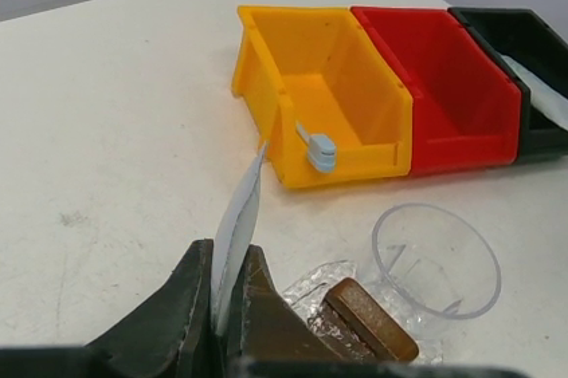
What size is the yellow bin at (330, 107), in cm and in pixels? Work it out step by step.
Real span ≈ 15.4 cm
Edges: (245, 97), (411, 97)
Span in pixels = 411 - 245 = 166 px
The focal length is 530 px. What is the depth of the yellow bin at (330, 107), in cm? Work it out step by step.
Depth = focal length · real span / span in pixels = 530 · 15.4 / 166 = 49.2 cm
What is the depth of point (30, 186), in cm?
41.3
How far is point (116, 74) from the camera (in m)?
0.516
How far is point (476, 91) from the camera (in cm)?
52.9
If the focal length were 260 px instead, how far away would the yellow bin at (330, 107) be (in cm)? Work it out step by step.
Depth = focal length · real span / span in pixels = 260 · 15.4 / 166 = 24.1 cm
